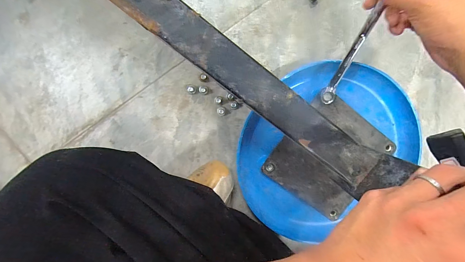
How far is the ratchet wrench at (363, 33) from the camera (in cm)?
27.8
